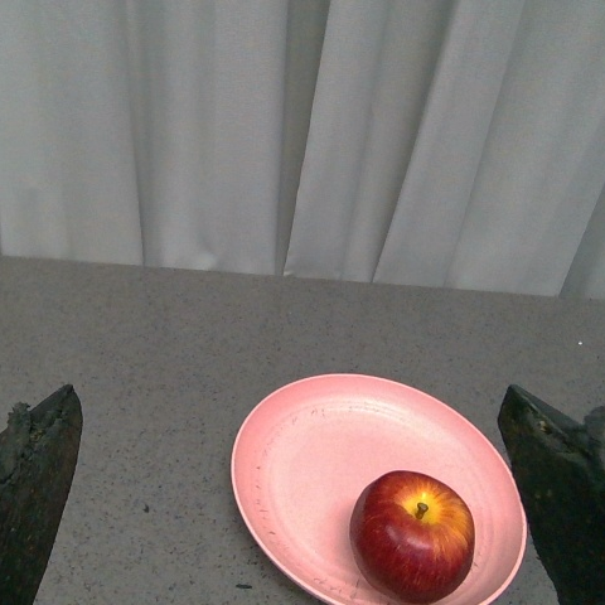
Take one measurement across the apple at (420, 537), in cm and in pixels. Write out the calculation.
Actual size ≈ 7.5 cm
Edges: (351, 537), (474, 537)
Size in the image = 474 − 351 = 123 px
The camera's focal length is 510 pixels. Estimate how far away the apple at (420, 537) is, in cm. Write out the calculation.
Depth = focal length × actual size / size in the image = 510 × 7.5 / 123 = 31.1 cm
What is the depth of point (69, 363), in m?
0.530
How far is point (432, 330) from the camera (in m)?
0.620
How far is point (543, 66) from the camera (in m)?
0.547
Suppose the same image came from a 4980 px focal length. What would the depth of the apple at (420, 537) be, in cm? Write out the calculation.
Depth = focal length × actual size / size in the image = 4980 × 7.5 / 123 = 303.7 cm
